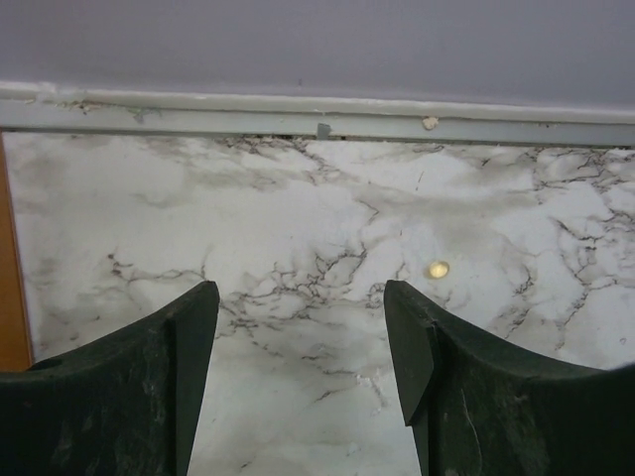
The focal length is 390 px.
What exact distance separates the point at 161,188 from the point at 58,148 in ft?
0.229

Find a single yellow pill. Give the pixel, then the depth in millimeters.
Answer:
(438, 269), 233 millimeters

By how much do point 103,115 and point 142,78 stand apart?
0.034 metres

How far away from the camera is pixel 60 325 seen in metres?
0.206

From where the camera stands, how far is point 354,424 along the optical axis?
0.204m

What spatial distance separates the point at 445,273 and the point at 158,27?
217 mm

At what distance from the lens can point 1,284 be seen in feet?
0.661

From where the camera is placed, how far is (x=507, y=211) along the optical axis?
248mm

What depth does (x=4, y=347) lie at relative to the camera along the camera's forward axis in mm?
190

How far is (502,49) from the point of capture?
0.235 m

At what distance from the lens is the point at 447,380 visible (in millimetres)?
82

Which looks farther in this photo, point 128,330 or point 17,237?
point 17,237

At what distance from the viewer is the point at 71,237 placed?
0.725 ft

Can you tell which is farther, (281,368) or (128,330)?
(281,368)

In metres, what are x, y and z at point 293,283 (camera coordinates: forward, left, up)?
(0.223, 0.015, -0.025)

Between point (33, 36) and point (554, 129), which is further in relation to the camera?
point (554, 129)

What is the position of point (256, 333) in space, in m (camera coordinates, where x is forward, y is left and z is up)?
(0.213, 0.034, -0.051)

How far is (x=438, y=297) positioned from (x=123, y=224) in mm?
188
